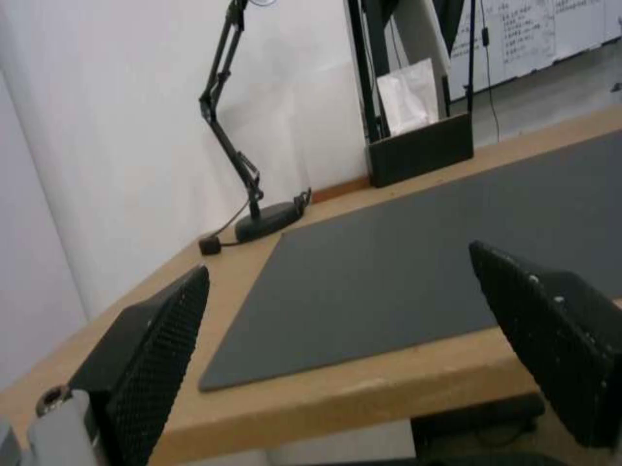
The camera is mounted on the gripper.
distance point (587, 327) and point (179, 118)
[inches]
36.0
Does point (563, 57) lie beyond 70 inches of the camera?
Yes
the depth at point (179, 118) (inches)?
33.3
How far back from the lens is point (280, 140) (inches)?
33.1
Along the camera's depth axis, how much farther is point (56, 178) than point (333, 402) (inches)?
26.9
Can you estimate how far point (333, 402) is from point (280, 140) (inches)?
26.9
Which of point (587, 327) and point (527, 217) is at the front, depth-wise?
point (587, 327)
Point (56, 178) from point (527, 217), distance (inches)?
44.5
